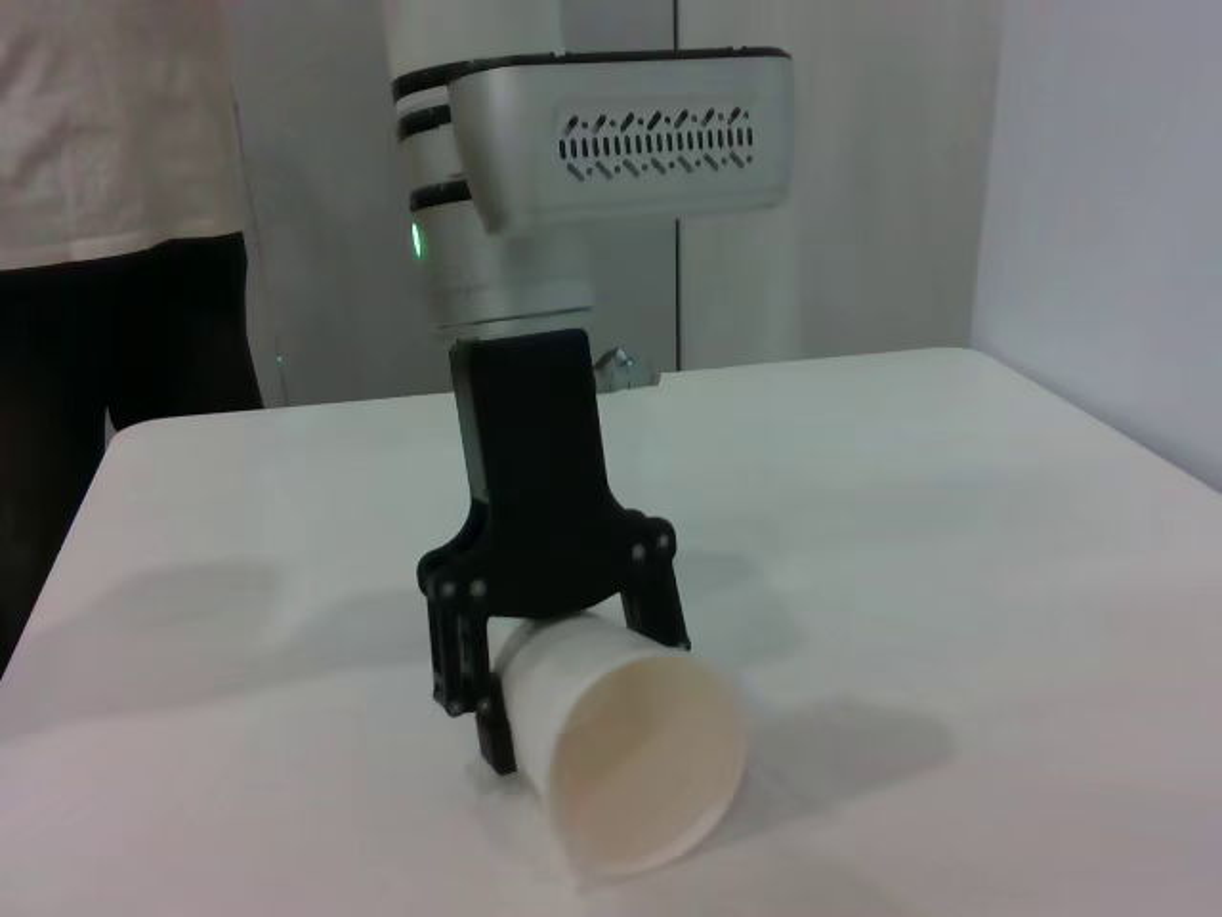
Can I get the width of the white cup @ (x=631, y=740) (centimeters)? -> 7.4cm
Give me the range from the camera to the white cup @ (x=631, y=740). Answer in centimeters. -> 37.7cm
